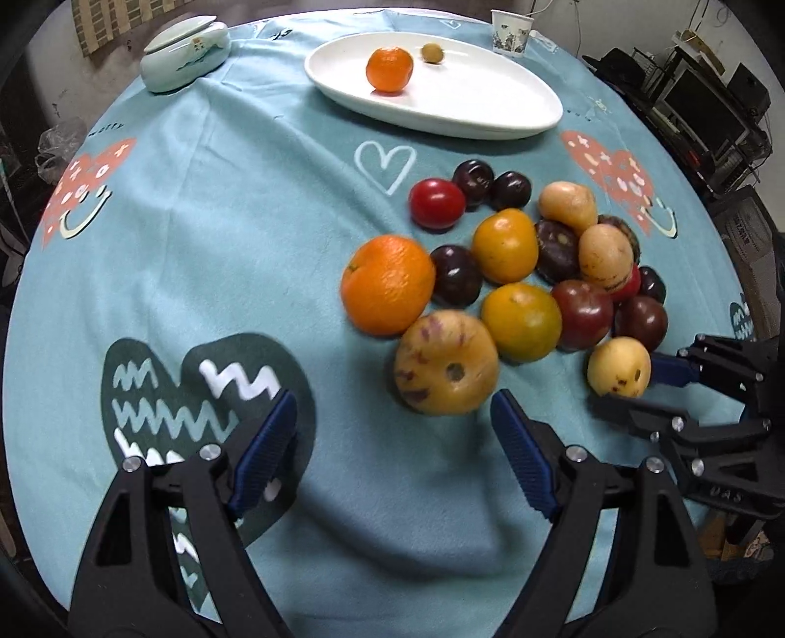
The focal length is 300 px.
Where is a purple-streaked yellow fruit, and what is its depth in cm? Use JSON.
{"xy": [445, 363], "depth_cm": 11.4}
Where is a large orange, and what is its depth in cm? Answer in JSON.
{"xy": [387, 284], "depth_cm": 11.8}
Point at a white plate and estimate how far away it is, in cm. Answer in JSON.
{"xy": [490, 105], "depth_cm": 23.3}
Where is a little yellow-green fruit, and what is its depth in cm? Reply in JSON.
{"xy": [432, 53], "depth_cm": 25.9}
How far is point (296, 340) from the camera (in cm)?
13.9
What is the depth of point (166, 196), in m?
0.163
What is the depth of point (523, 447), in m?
0.082
